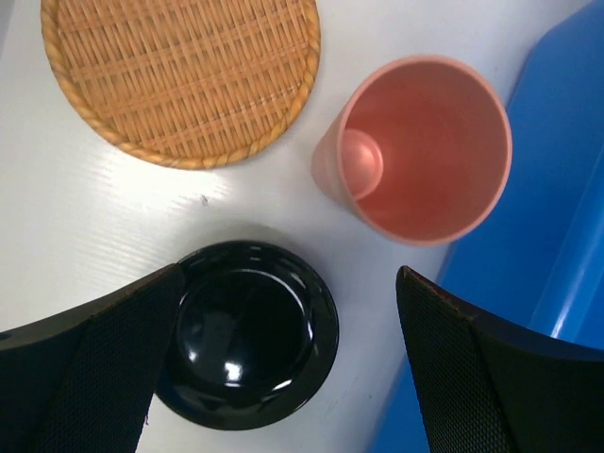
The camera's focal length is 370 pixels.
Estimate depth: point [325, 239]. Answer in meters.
0.295 m.
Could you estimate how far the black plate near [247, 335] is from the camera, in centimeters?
28.7 cm.
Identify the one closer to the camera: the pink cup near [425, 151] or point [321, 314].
The pink cup near [425, 151].
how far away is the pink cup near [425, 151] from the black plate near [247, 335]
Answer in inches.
7.3 in.
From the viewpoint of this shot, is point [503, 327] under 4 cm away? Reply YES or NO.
NO.
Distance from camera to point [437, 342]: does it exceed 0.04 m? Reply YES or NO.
YES.
